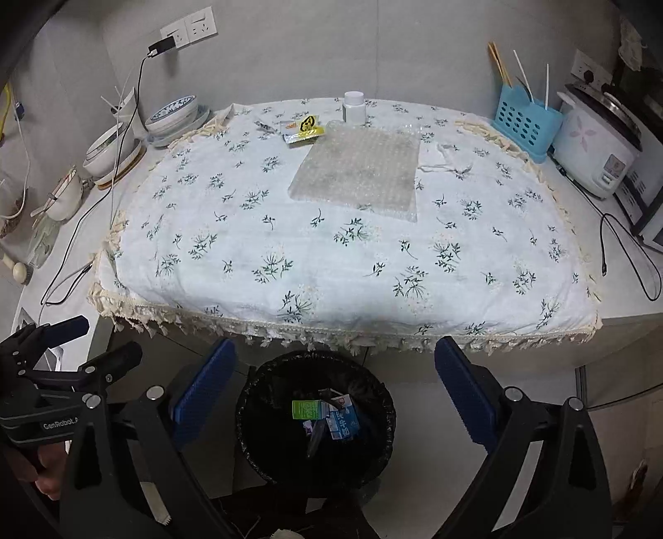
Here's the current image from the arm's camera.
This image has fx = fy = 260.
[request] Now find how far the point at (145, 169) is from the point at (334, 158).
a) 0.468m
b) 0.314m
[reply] a
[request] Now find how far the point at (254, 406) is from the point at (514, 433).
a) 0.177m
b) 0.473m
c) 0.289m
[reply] b
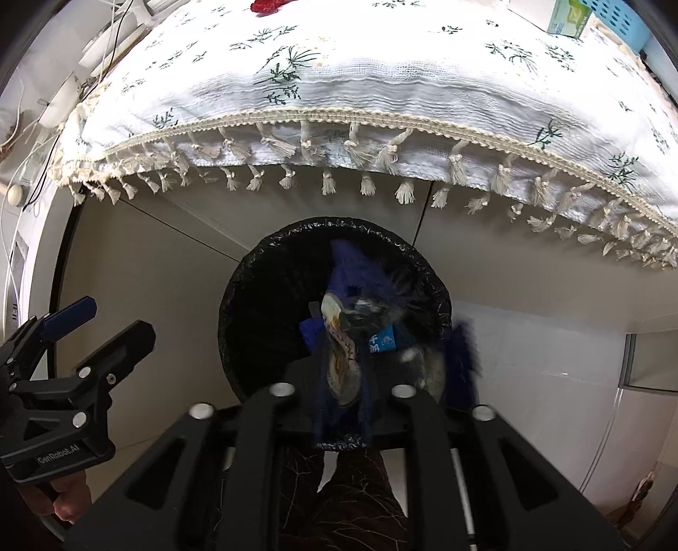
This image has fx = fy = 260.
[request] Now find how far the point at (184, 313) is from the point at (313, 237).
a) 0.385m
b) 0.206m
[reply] a
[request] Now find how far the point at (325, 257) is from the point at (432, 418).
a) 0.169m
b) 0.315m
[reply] b
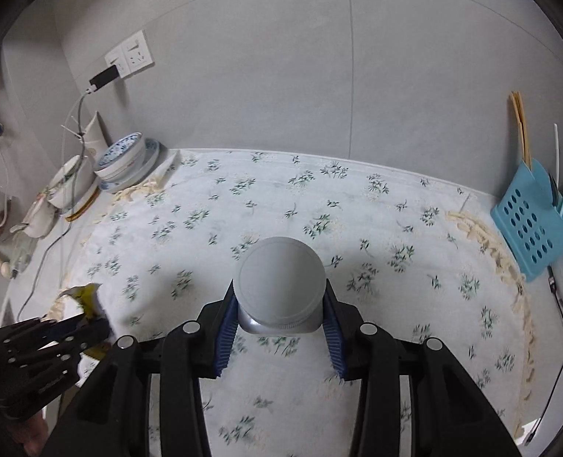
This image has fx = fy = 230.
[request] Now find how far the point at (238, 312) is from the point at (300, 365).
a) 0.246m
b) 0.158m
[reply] b
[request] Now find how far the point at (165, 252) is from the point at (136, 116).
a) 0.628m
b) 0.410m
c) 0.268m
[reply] b
